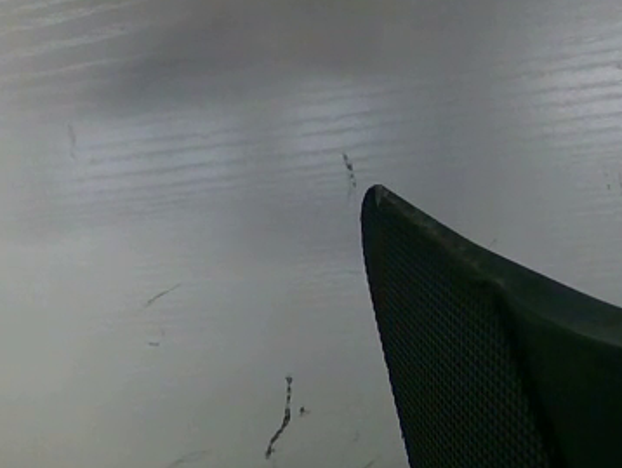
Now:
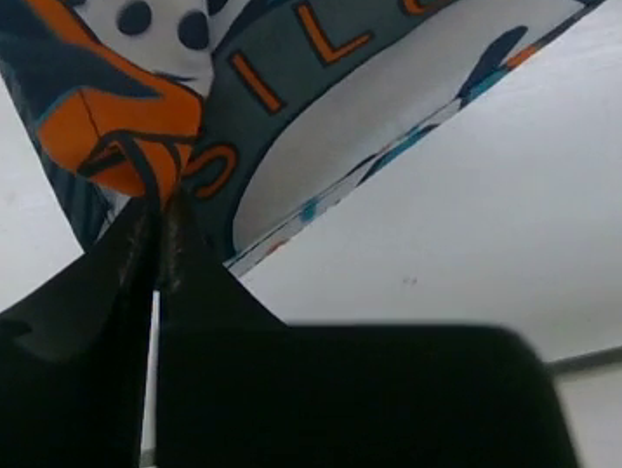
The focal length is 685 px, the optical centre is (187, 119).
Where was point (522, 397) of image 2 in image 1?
on the gripper
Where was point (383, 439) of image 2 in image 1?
on the gripper
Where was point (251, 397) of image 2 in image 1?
on the gripper
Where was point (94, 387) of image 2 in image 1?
on the gripper
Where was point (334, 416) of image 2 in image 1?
on the gripper
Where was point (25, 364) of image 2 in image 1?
on the gripper
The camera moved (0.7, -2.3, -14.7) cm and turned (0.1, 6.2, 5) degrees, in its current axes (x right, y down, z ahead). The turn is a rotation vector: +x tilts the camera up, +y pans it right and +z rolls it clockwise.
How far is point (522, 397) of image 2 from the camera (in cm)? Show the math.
Same point in image 1: it moves with the camera, so can't triangulate
Depth by eye: about 3.2 cm
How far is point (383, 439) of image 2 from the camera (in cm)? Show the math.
Same point in image 1: it moves with the camera, so can't triangulate
Depth by eye: about 3.1 cm
